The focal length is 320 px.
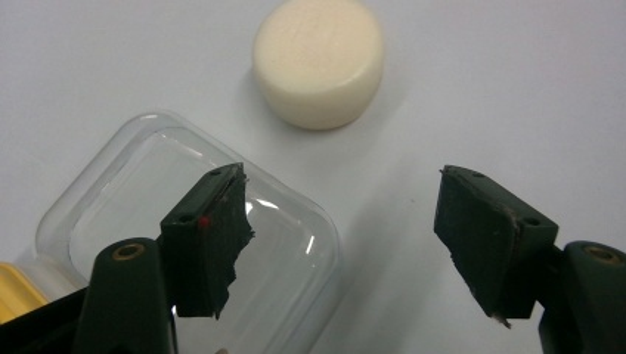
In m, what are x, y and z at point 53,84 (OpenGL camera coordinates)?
(-0.174, 0.062, -0.214)

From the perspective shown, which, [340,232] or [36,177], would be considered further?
[36,177]

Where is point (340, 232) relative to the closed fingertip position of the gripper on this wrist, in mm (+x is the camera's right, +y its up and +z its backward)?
(3, -21, -44)

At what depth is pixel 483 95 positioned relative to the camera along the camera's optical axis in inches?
6.76

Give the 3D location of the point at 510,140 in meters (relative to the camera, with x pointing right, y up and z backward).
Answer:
(0.101, 0.018, -0.161)

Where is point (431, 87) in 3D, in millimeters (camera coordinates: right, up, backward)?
(67, 49, -177)

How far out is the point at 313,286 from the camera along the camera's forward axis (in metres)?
0.150

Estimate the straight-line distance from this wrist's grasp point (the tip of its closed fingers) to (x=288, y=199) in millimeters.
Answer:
58

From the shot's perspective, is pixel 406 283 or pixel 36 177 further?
pixel 36 177

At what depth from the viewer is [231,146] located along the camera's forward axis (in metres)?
0.180

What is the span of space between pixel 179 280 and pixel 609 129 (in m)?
0.202

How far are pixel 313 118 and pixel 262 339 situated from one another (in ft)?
0.345

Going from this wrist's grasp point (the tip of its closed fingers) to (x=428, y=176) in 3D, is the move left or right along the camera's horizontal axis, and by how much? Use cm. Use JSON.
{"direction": "right", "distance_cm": 4.8}

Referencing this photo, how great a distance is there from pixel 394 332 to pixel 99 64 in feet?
0.799

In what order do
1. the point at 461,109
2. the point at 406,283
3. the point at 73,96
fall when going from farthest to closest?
the point at 73,96 > the point at 461,109 > the point at 406,283

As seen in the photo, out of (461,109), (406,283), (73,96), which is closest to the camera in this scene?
(406,283)

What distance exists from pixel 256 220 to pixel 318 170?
0.041 m

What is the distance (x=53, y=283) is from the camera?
6.37 inches

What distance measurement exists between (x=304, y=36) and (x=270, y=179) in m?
0.073

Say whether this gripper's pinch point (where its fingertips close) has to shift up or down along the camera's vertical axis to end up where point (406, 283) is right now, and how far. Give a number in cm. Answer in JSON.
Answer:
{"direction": "down", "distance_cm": 4.2}

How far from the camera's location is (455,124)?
16.8cm

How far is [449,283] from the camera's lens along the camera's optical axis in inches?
5.63

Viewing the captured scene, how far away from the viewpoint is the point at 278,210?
0.539 ft

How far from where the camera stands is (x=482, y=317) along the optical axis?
0.137 metres

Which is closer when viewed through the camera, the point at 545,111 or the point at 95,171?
the point at 545,111

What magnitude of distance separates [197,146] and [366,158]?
0.096 metres

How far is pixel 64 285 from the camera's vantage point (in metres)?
0.161
